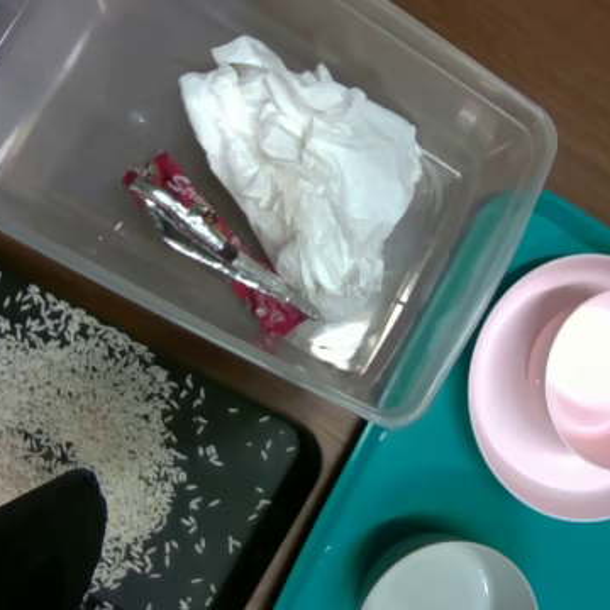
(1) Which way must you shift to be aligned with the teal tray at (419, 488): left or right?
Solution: Right
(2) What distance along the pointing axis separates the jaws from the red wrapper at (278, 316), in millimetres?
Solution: 232 millimetres
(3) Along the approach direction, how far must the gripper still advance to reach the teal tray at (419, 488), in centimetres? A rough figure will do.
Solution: 21 centimetres
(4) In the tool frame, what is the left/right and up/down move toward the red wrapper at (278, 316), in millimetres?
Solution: Left by 57 millimetres, down by 83 millimetres
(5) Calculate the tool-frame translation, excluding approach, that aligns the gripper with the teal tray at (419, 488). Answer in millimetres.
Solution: Right by 34 millimetres, down by 206 millimetres
